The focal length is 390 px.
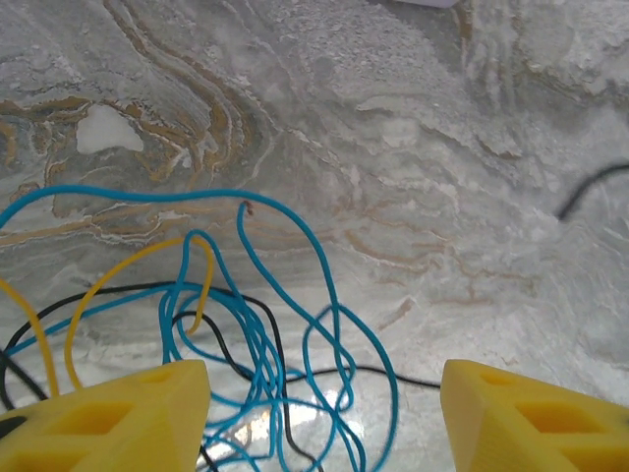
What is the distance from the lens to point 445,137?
211mm

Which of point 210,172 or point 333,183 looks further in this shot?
point 333,183

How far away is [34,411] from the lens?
6.7 centimetres

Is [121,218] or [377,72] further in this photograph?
[377,72]

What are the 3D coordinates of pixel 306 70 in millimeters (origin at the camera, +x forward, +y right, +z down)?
(175, -6, -76)

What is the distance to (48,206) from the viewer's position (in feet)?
0.427

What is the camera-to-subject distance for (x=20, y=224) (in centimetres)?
12.7

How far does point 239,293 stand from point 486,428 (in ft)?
0.358

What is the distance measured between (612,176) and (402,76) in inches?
7.78

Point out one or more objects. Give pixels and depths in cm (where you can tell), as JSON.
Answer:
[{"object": "tangled cables", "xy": [260, 339]}, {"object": "marbled worktop", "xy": [393, 147], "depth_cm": 19.5}]

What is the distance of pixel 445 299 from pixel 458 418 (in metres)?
0.128

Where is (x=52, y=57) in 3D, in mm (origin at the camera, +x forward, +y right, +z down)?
(132, -93, -62)

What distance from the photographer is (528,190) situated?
24.0 cm

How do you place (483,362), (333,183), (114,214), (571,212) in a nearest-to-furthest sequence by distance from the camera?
(114,214) → (333,183) → (483,362) → (571,212)

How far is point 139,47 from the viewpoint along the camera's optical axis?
0.145 meters

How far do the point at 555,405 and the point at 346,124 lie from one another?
145mm

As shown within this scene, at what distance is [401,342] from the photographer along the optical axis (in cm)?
19.3

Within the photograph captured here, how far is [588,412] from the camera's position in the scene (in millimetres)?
66
